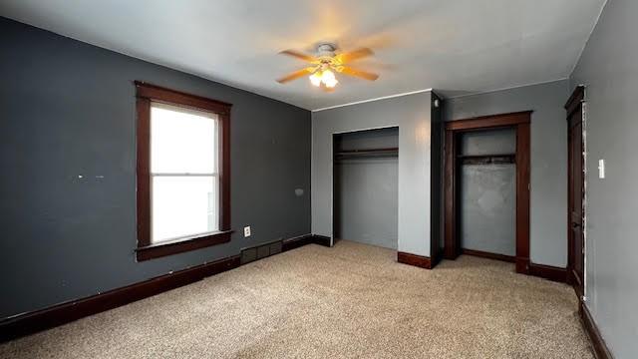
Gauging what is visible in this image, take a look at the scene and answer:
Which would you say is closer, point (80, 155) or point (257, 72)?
point (80, 155)

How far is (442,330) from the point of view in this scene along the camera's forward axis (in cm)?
223

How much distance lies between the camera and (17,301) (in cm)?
216

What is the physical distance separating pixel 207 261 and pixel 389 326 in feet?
7.37

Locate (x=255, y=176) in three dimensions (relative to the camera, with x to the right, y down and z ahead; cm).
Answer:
(-91, -5, 404)

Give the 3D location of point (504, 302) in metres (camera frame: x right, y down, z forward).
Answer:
(1.80, 1.19, 2.71)

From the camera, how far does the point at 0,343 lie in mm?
2062

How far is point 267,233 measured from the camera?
4.20 metres

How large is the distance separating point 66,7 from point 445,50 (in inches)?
118

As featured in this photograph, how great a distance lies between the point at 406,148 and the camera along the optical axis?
392 centimetres

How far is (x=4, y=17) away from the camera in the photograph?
6.92 ft

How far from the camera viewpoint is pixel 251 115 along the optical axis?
157 inches

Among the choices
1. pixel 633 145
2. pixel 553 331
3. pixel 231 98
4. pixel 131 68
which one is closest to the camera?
pixel 633 145

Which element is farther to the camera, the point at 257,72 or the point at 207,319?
the point at 257,72

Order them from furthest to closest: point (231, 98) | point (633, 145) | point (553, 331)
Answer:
1. point (231, 98)
2. point (553, 331)
3. point (633, 145)

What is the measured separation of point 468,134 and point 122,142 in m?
4.51

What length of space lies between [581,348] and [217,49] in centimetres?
378

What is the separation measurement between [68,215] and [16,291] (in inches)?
24.9

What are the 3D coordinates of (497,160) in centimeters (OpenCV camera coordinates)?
(261, -28, 409)

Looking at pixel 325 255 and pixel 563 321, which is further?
pixel 325 255

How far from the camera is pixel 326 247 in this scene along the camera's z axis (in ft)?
15.5

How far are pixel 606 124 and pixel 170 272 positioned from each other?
156 inches

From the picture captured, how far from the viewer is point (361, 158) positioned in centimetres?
507
